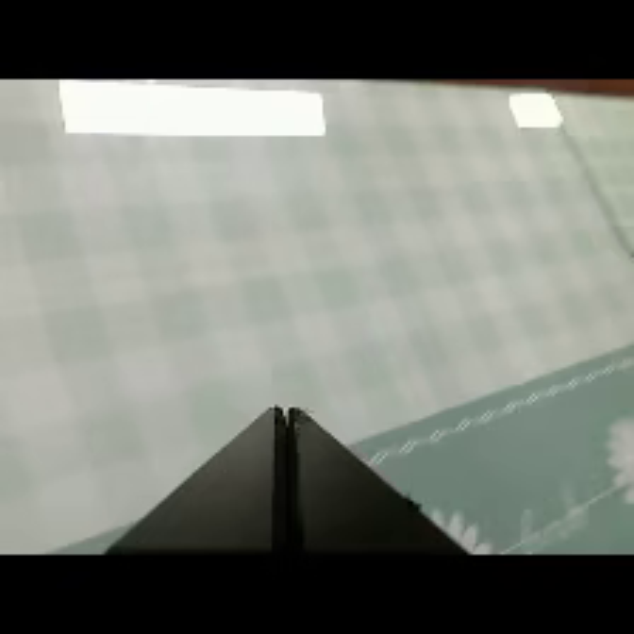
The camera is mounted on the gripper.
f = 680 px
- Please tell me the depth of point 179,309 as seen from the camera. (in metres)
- 0.511 m
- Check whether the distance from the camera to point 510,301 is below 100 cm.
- yep
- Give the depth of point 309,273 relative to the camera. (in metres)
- 0.584 m
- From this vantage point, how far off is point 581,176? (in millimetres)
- 833 mm
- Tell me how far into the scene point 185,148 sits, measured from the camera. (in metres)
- 0.559 m
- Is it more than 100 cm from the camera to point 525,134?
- nope
